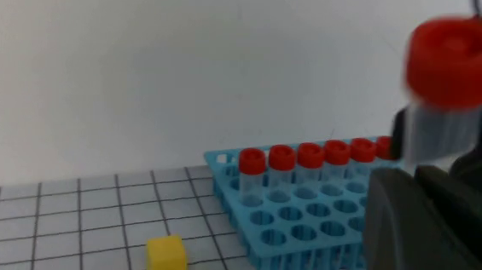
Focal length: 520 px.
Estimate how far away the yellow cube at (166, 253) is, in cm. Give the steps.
Real span ≈ 3.8 cm
Edges: (147, 253), (185, 253)
Span in the image = 185 - 147 = 38 px
Distance from the camera = focal length · real span / span in the image = 520 · 3.8 / 38 = 52.0 cm
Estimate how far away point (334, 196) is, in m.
0.595
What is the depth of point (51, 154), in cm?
69.1
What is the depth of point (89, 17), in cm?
63.7
